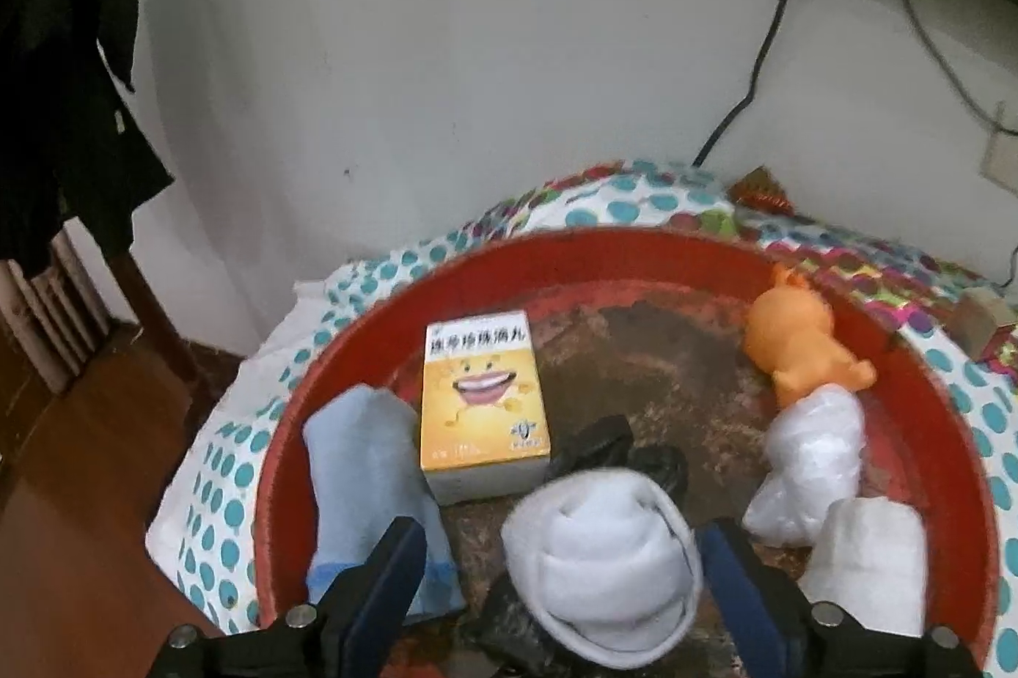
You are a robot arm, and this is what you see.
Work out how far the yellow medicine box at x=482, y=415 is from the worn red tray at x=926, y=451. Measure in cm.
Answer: The distance is about 22.2 cm.
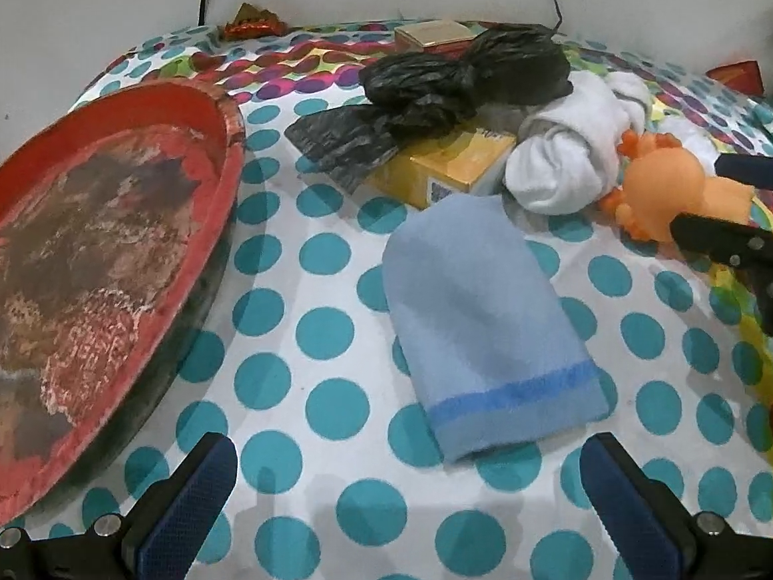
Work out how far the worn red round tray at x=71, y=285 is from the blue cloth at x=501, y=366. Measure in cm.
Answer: The distance is about 23.5 cm.
